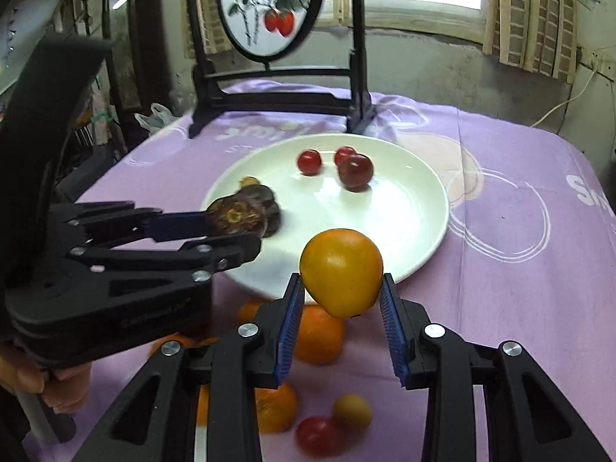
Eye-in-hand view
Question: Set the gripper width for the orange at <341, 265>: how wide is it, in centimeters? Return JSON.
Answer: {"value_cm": 3.7}

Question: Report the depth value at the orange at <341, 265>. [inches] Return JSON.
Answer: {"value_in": 4.0}

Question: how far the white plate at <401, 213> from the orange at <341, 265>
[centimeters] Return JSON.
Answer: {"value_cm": 18.4}

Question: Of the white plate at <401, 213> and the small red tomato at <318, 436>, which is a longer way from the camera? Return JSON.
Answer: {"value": "white plate"}

